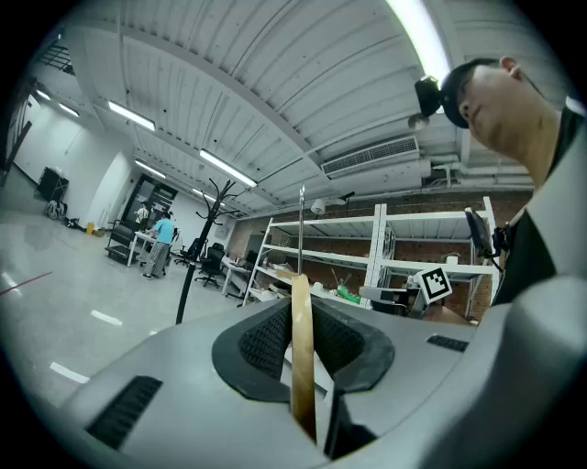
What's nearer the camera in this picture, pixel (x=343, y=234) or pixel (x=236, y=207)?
pixel (x=343, y=234)
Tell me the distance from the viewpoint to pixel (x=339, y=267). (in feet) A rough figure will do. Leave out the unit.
7
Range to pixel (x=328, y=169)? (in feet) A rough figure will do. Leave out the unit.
6
